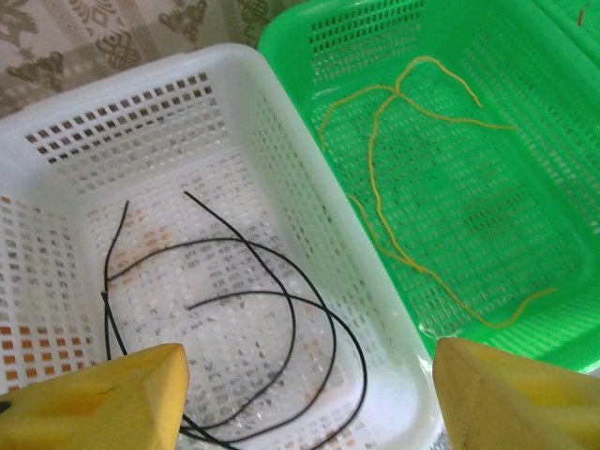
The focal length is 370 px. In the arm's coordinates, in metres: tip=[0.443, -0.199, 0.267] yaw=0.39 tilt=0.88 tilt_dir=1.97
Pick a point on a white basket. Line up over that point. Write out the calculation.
White basket: pixel (235, 84)
Where the gripper would land: (312, 380)
Offset right in the image ~ -0.065 m
Offset up in the image ~ 0.249 m
Image right, in the arm's axes = (cos(yaw), sin(yaw)) = (cos(0.39), sin(0.39)) = (0.925, 0.380)
Image up, in the arm's axes = (-sin(yaw), cos(yaw)) = (-0.380, 0.925)
Move = offset right * image right + offset up * image up = -0.065 * (0.925, 0.380) + 0.249 * (-0.380, 0.925) = (-0.155, 0.206) m
Goal = tip + move = (0.443, -0.199) + (-0.155, 0.206) = (0.288, 0.007) m
Distance to move = sqrt((-0.155)**2 + 0.206**2) = 0.258 m
Already lined up (within 0.02 m)? 0.258 >= 0.02, so no
